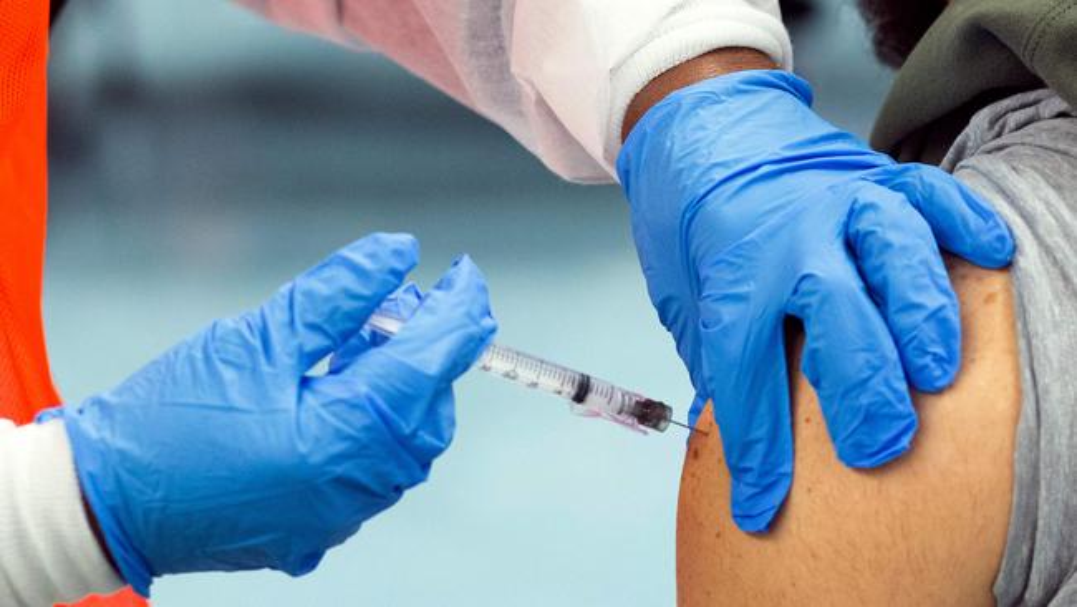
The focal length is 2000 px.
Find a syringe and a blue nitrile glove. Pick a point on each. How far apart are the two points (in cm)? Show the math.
Syringe: at (562, 383), depth ≈ 75.5 cm
Blue nitrile glove: at (804, 261), depth ≈ 71.3 cm
Difference across the image ≈ 9.7 cm
Depth difference = 75.5 - 71.3 = 4.2 cm
Distance = √(difference across the image² + depth difference²) = √(9.7² + 4.2²) = 10.6 cm
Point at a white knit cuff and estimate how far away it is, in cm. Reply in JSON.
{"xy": [690, 47], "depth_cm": 86.0}
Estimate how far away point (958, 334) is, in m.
0.691
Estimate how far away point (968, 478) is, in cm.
67.7
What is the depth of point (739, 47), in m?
0.874
